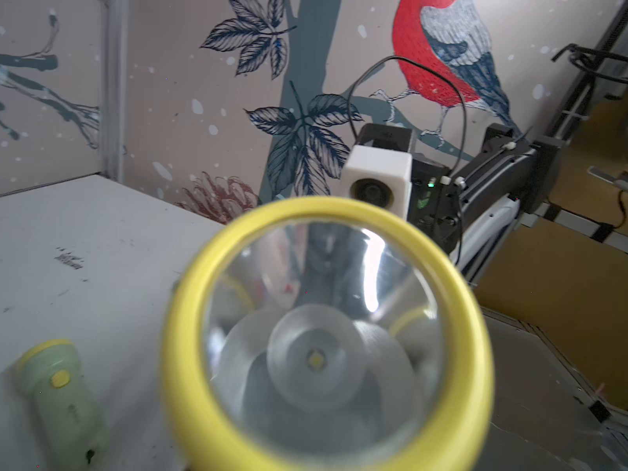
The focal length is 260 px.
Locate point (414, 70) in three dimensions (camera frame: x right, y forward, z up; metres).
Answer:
(0.213, 0.560, 0.330)

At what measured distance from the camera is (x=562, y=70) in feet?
1.745

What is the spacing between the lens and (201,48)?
596 mm

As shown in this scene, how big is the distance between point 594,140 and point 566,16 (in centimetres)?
23.3

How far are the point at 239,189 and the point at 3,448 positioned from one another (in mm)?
577

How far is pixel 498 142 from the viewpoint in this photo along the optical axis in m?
0.368

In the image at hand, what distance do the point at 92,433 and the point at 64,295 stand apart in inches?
8.92

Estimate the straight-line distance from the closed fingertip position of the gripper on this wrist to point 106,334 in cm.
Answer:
37.6

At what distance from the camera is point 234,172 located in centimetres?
70.4

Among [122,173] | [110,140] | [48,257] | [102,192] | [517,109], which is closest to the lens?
[48,257]

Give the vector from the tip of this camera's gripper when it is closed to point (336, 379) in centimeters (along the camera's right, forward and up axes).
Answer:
(1.0, -0.1, 0.1)

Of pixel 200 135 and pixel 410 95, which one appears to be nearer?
pixel 410 95

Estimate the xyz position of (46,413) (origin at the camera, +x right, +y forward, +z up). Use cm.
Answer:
(-23.9, 23.3, -14.9)

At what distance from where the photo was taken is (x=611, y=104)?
52.2 centimetres

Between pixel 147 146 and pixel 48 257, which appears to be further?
pixel 147 146

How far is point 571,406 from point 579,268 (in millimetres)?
320

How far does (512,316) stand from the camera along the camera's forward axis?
0.763m

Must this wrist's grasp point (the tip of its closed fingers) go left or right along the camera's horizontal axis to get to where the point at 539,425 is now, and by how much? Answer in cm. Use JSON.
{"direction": "right", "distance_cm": 38.8}

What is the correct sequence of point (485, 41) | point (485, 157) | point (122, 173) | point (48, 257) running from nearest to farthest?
1. point (485, 157)
2. point (48, 257)
3. point (485, 41)
4. point (122, 173)

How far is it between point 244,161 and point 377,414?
0.678 metres

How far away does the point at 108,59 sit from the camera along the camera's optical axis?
61.8 cm

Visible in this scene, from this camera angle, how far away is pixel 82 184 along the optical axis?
619mm

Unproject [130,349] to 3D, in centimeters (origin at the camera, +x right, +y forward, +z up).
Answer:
(-23.8, 33.9, -13.8)

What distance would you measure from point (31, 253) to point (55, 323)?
15.8cm

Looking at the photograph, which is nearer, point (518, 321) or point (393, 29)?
point (393, 29)

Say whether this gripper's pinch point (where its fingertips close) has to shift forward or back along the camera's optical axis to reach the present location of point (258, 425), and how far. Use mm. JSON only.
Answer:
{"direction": "back", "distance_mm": 24}

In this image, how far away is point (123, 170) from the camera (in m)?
0.749
